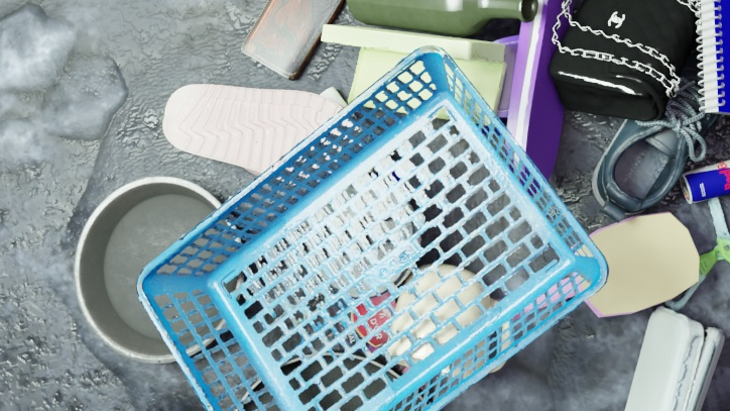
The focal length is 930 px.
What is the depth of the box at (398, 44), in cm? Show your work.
Edges: (320, 40), (512, 60)
Physical size across the line of sight ≈ 19.2 cm
Size in the image = √((512 - 320)² + (60 - 40)²) = 193 px
Depth = focal length · physical size / size in the image = 930 · 19.2 / 193 = 92.5 cm
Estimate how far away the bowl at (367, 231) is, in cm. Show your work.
Edges: (359, 186), (359, 299)
Physical size across the line of sight ≈ 11.4 cm
Size in the image = 299 - 186 = 113 px
Depth = focal length · physical size / size in the image = 930 · 11.4 / 113 = 93.8 cm
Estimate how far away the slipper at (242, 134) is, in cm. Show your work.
Edges: (165, 104), (340, 110)
Physical size across the line of sight ≈ 18.4 cm
Size in the image = √((340 - 165)² + (110 - 104)²) = 175 px
Depth = focal length · physical size / size in the image = 930 · 18.4 / 175 = 97.8 cm
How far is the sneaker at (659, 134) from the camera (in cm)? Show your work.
Edges: (698, 85), (592, 192)
Physical size across the line of sight ≈ 15.1 cm
Size in the image = √((698 - 592)² + (192 - 85)²) = 151 px
Depth = focal length · physical size / size in the image = 930 · 15.1 / 151 = 93.0 cm
